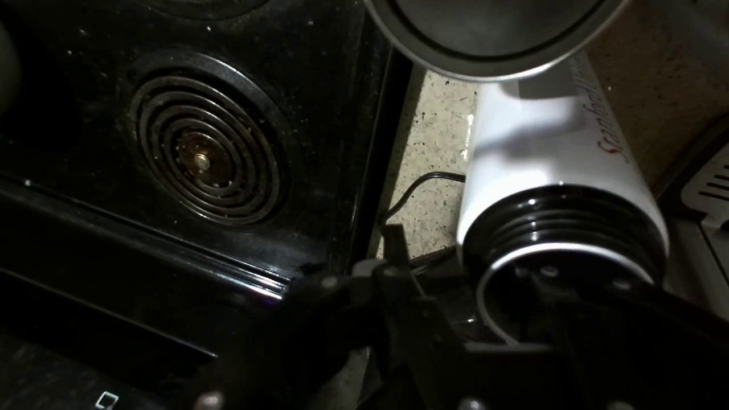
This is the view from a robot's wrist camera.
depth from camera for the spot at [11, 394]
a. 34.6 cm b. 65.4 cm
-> a
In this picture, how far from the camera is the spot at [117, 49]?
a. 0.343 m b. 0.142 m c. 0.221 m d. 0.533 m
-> a
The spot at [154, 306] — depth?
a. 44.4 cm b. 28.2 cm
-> a
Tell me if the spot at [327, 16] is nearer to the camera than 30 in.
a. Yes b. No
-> a
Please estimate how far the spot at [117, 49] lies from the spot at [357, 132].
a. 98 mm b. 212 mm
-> b
